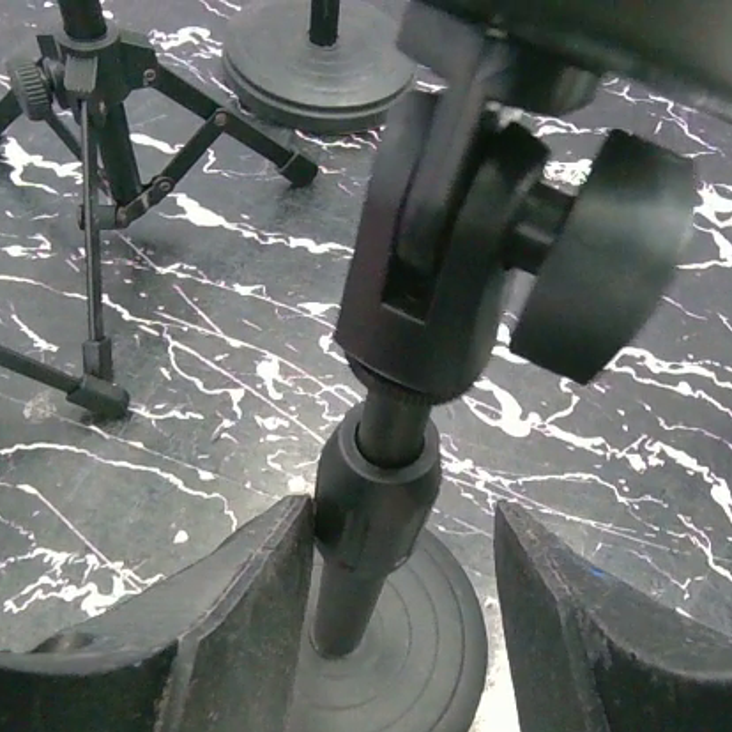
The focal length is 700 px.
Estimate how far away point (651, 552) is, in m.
0.292
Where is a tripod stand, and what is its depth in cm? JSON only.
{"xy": [92, 62], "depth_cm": 24.5}
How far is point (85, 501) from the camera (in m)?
0.263
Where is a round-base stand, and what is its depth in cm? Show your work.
Location: (336, 89)
Edge pixels: (223, 67), (414, 67)
Size in the image = 414 - 223 = 191 px
Real size ≈ 10.9 cm
Depth = focal length × real size / size in the image = 700 × 10.9 / 191 = 39.9 cm
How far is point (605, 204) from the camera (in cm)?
9.1
